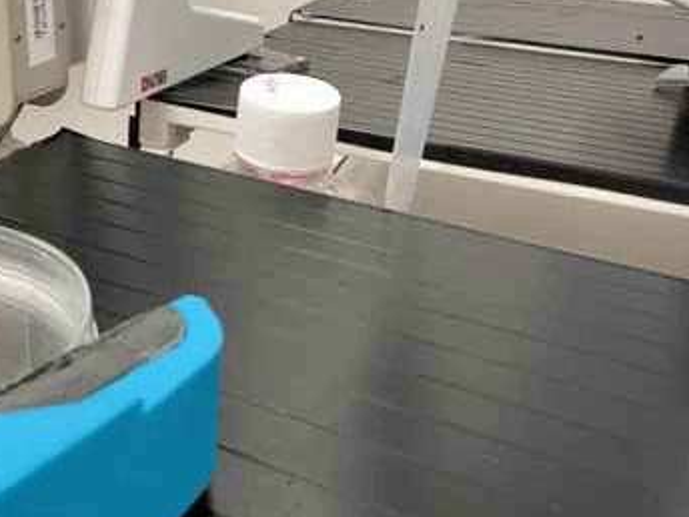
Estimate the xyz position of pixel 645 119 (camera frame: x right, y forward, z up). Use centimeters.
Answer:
(15.2, 47.7, 7.1)

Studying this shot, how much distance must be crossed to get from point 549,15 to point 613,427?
56.9 cm

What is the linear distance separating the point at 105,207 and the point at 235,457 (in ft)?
0.463

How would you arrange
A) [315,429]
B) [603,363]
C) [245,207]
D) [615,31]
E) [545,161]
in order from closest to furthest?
[315,429] → [603,363] → [245,207] → [545,161] → [615,31]

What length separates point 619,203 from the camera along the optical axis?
0.382 m

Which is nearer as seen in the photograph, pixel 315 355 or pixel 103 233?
pixel 315 355

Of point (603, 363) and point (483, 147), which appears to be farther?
point (483, 147)

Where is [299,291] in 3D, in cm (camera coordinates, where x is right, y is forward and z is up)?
(-1.3, 26.5, -1.0)

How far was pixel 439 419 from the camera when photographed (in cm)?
21.6

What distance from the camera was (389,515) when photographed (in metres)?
0.185

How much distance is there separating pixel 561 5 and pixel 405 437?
25.72 inches

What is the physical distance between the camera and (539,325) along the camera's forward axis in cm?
26.0

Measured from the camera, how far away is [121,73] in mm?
388

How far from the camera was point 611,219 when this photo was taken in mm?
384

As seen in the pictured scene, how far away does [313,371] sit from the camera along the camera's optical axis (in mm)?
228

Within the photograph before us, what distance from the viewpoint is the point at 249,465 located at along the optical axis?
194mm

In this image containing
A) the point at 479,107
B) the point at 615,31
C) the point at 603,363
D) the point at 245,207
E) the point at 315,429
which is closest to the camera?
the point at 315,429

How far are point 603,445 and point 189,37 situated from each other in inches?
11.96

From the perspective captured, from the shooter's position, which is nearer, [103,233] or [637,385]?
[637,385]

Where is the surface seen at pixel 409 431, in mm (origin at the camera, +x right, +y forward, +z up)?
(14, 211, -39)

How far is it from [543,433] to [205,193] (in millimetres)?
158

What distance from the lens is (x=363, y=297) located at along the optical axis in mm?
265
